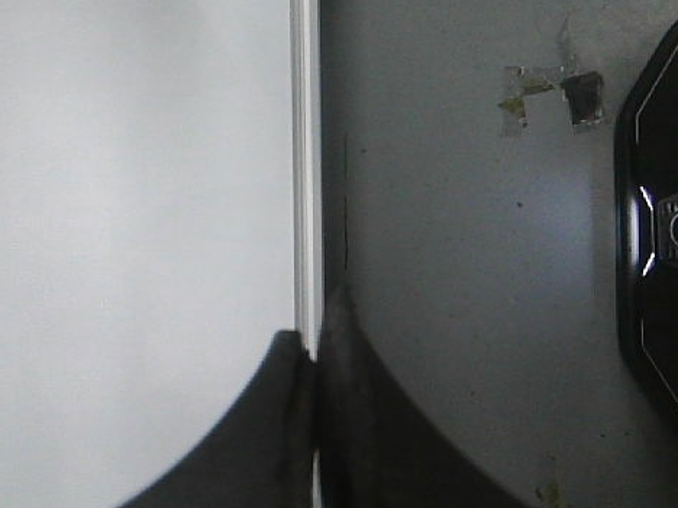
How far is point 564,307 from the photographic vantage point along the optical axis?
3.153 ft

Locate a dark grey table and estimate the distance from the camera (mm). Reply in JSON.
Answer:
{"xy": [467, 268], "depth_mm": 989}

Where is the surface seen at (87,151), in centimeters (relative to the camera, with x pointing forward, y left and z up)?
(28.7, 10.3, 4.2)

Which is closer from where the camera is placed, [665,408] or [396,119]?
[665,408]

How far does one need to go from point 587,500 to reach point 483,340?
241mm

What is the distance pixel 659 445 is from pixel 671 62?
47.7 cm

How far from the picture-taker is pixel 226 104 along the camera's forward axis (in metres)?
0.329

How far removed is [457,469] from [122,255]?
0.244 meters

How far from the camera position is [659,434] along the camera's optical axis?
93.5cm

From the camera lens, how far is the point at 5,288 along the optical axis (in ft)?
0.885

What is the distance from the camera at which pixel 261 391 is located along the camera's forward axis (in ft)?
0.342

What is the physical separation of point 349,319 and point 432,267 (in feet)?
2.920

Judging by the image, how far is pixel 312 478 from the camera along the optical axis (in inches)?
3.49

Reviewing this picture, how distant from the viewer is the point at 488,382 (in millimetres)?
986

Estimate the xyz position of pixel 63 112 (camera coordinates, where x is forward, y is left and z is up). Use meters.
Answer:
(0.281, 0.111, 0.057)

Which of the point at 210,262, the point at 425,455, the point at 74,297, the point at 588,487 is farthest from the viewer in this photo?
the point at 588,487

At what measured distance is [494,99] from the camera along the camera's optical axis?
0.979 m

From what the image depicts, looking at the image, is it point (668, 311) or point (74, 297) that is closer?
point (74, 297)
